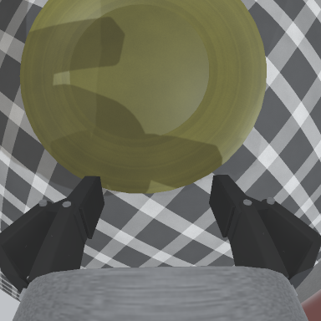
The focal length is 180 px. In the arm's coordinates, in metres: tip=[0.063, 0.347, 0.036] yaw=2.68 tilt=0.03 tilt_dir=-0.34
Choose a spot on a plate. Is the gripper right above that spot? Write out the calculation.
Plate: at (143, 88)
Spot straight below the gripper: (157, 181)
Gap right in the picture ≈ -0.010 m
Gap up in the picture ≈ 0.065 m
Picture right, in the arm's axes = (cos(yaw), sin(yaw)) = (cos(2.68), sin(2.68)) = (-0.895, 0.445)
Picture up, in the arm's axes = (-sin(yaw), cos(yaw)) = (-0.445, -0.895)
Move = gap right * picture right + gap up * picture up = -0.010 * (-0.895, 0.445) + 0.065 * (-0.445, -0.895) = (-0.020, -0.063) m
Goal = tip + move = (0.063, 0.347) + (-0.020, -0.063) = (0.043, 0.284) m
Distance to move = sqrt((-0.020)^2 + (-0.063)^2) = 0.066 m
Lined up (within 0.02 m)? 0.066 >= 0.02, so no
